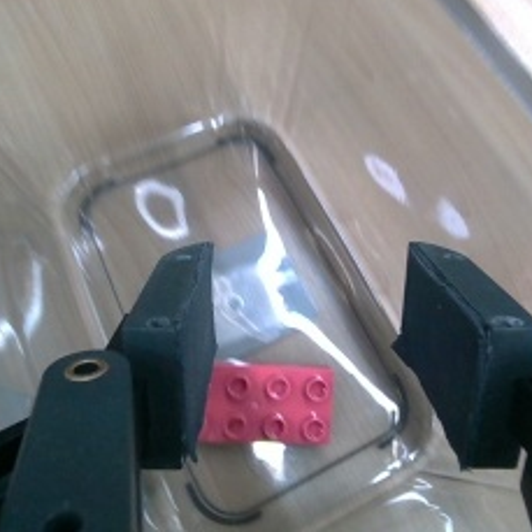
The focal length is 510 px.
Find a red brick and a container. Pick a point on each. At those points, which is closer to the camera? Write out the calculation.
Red brick: at (266, 403), depth: about 20.8 cm
Container: at (8, 184), depth: about 25.4 cm
Depths: 20.8 < 25.4
Closer: red brick
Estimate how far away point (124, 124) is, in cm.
27.1
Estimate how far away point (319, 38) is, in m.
0.30
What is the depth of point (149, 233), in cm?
25.0
